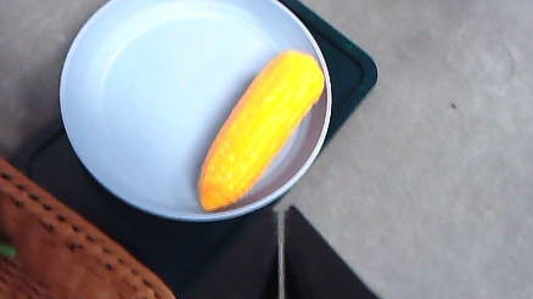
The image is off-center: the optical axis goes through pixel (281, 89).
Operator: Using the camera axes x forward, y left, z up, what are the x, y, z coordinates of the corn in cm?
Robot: 41.7, 0.2, -0.6
